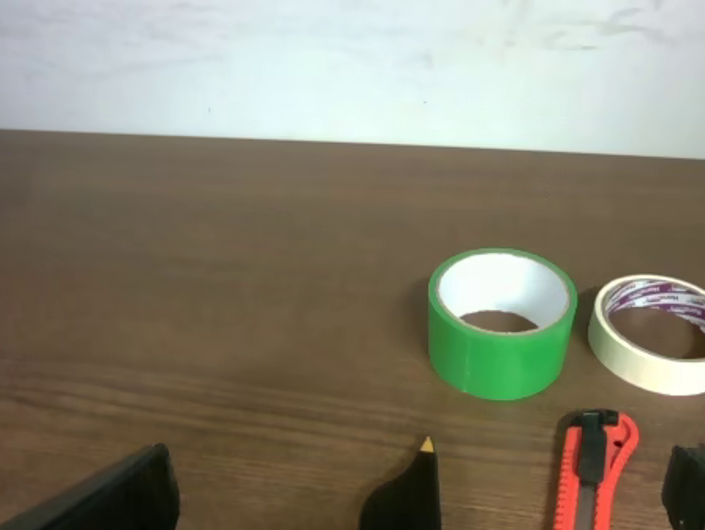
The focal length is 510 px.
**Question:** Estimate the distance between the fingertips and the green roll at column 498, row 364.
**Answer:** 7.9 inches.

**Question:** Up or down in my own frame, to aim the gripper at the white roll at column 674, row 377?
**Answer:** Down.

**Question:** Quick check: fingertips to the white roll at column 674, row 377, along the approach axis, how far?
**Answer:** 7.1 inches.

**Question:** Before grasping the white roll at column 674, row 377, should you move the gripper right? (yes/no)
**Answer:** Yes.

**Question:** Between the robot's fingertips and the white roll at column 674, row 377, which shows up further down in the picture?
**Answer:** The robot's fingertips.

